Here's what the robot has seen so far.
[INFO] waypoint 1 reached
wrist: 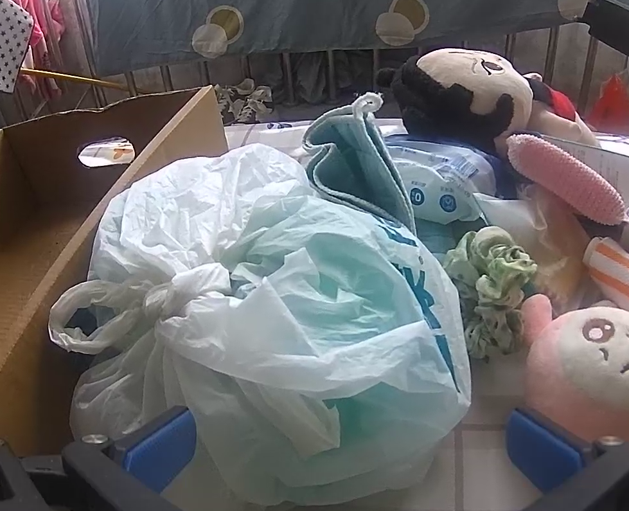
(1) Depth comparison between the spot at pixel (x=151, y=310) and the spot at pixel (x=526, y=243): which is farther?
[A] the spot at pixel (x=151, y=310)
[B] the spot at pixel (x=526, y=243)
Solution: [B] the spot at pixel (x=526, y=243)
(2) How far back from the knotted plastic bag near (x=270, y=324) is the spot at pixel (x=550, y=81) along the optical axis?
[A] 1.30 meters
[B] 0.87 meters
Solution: [A] 1.30 meters
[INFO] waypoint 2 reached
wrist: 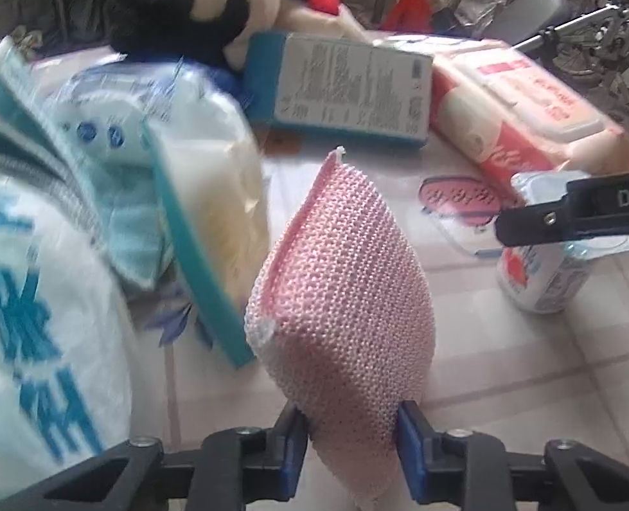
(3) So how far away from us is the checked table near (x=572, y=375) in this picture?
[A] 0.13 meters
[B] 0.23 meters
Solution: [B] 0.23 meters
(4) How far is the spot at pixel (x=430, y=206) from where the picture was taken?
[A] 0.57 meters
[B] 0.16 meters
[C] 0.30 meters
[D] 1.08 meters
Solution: [C] 0.30 meters
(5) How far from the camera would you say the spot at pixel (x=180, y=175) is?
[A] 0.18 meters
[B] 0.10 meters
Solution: [A] 0.18 meters
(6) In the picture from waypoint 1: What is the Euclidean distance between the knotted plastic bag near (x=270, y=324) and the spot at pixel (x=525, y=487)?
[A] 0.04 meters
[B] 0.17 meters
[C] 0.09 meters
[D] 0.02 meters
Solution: [B] 0.17 meters
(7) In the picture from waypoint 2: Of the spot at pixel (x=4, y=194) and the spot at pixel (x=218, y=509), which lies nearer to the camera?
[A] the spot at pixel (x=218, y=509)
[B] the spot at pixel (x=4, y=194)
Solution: [A] the spot at pixel (x=218, y=509)
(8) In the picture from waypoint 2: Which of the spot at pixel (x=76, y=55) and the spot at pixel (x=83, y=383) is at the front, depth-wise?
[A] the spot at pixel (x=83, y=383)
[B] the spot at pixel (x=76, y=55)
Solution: [A] the spot at pixel (x=83, y=383)
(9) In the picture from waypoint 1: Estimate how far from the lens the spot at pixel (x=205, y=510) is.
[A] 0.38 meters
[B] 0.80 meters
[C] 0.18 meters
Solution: [C] 0.18 meters
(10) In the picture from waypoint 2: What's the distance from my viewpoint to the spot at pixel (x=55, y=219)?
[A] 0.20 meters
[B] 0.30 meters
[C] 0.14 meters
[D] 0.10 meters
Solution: [C] 0.14 meters
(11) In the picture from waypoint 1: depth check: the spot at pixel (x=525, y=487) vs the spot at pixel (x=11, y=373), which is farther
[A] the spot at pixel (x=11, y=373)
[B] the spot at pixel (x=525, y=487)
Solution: [B] the spot at pixel (x=525, y=487)
